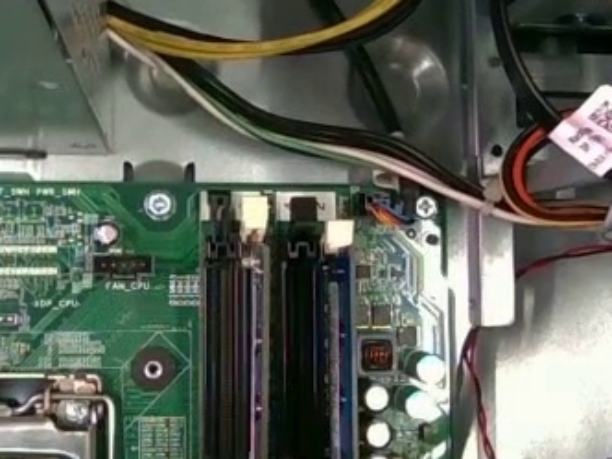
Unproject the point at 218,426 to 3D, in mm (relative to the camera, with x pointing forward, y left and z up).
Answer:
(188, 23, -51)

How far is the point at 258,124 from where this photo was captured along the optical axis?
193 mm

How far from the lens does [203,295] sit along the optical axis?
191mm

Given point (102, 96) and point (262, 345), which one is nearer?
point (102, 96)

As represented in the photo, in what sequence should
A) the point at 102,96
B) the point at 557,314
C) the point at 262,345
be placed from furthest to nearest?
the point at 557,314 > the point at 262,345 > the point at 102,96

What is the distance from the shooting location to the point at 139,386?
0.619 feet

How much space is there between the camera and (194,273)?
0.193 m

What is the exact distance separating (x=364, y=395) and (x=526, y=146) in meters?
0.073

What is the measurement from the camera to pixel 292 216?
0.195 meters

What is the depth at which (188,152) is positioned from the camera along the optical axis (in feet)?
0.671

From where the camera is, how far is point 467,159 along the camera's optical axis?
0.219 m

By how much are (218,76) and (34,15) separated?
116 millimetres

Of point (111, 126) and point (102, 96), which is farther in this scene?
point (111, 126)

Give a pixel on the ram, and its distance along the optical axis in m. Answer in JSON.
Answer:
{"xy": [338, 362], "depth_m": 0.185}

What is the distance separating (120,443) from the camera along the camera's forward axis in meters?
0.187

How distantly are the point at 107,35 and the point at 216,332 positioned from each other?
0.269 ft

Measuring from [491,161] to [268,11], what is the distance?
7.8 cm

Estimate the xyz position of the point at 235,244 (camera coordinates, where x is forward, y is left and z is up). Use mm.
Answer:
(191, 19, -4)
